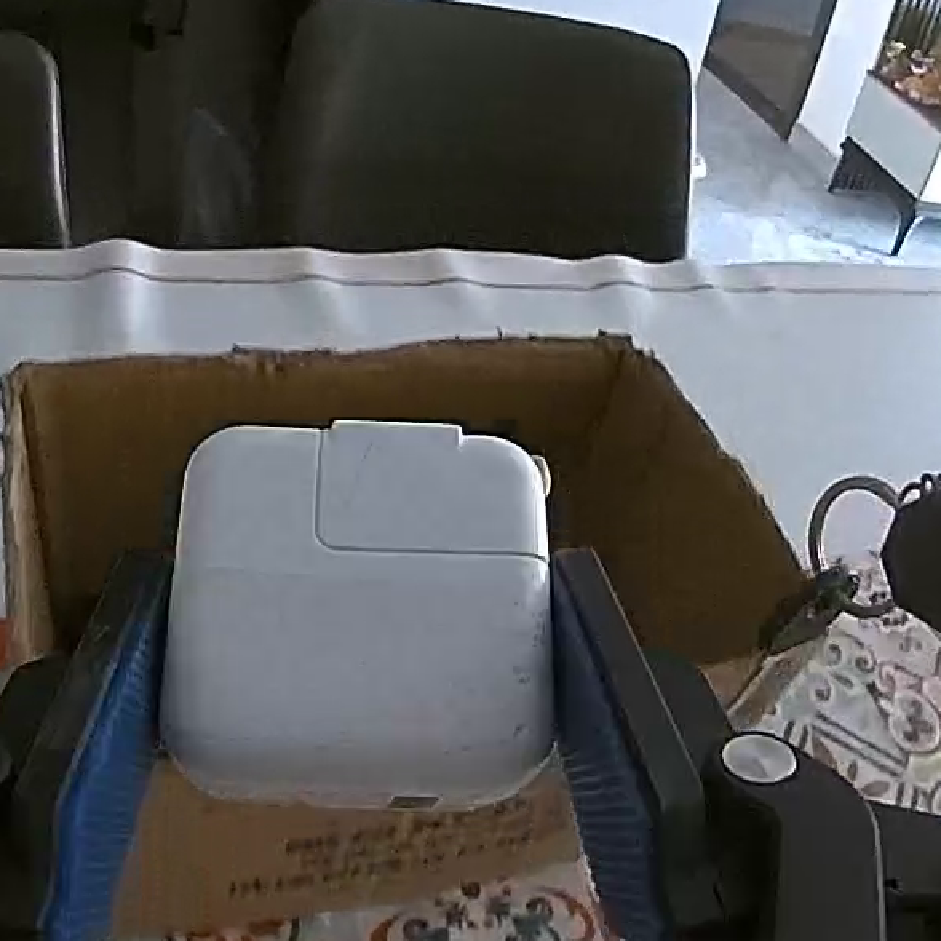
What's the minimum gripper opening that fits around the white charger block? 4.2 centimeters.
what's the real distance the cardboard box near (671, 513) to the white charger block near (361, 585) 27.8 centimeters.
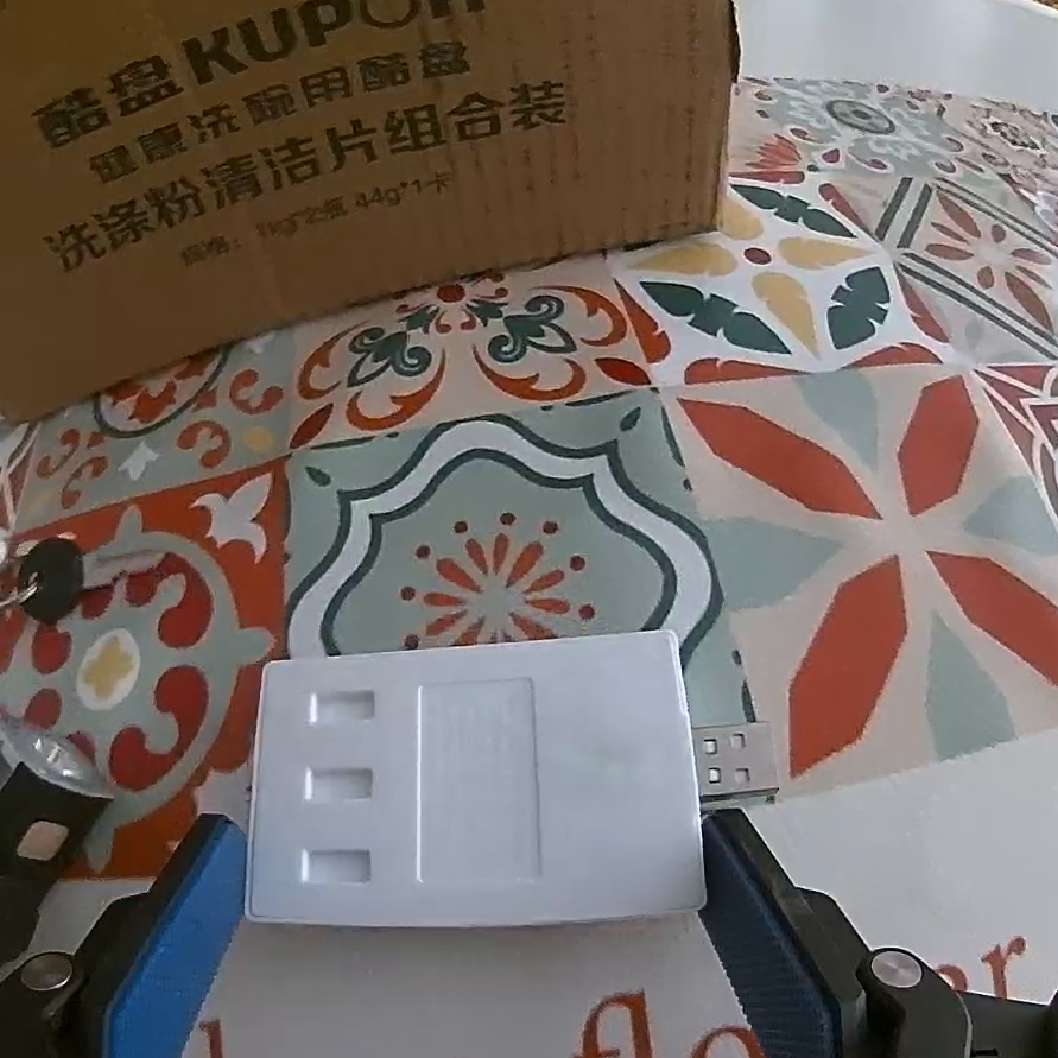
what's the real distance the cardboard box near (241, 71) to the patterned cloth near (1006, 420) 20.4 centimeters.
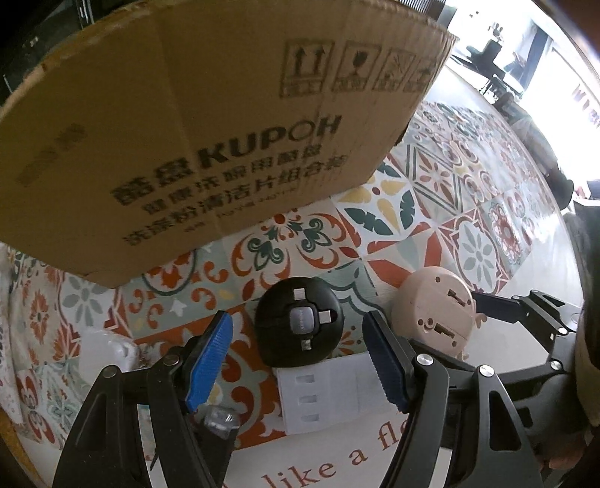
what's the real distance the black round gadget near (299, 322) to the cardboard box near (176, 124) 11.2 centimeters.
